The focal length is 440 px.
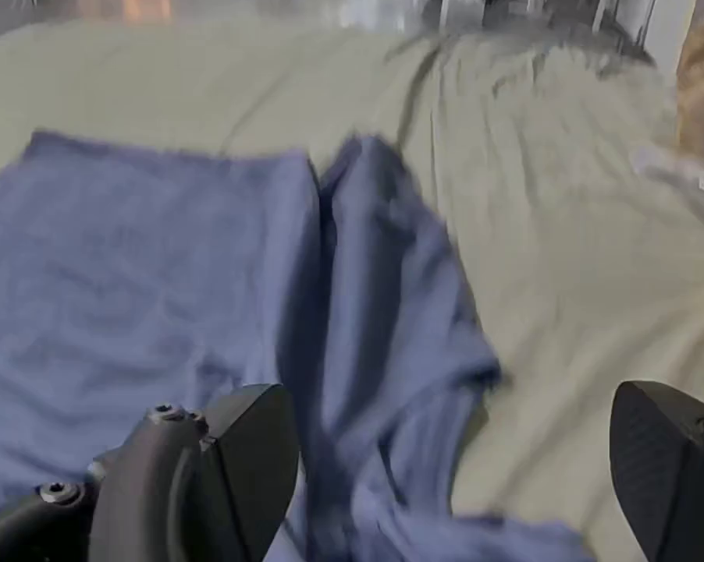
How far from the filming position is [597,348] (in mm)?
308

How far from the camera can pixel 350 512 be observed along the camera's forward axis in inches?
9.47

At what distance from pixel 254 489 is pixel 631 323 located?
338 millimetres

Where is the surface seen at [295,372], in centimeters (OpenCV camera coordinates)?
(-3.9, 6.2, 29.7)

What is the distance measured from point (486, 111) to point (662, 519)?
613 millimetres

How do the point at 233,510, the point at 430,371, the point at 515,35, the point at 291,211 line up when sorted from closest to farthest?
the point at 233,510 < the point at 430,371 < the point at 291,211 < the point at 515,35

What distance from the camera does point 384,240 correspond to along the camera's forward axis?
36.7cm

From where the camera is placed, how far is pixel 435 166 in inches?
19.00

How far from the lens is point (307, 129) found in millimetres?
537

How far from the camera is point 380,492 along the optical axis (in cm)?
24.5

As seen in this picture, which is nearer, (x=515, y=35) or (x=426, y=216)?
(x=426, y=216)

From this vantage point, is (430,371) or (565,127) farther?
(565,127)

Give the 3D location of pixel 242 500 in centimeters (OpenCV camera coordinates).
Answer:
(-2.5, 4.7, 8.9)

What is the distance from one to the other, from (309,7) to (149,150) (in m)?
3.239

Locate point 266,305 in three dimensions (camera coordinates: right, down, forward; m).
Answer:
(-0.062, 0.019, 0.324)

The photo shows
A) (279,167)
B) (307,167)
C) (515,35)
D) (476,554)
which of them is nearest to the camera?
(476,554)

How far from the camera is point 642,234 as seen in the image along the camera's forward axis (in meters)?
0.394

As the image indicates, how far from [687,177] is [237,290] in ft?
1.818

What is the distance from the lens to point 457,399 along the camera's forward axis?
0.281m

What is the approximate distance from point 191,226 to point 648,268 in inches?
17.36

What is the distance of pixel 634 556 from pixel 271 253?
33.1 cm

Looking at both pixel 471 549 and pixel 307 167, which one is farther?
pixel 307 167

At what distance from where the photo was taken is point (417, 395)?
29.0 cm
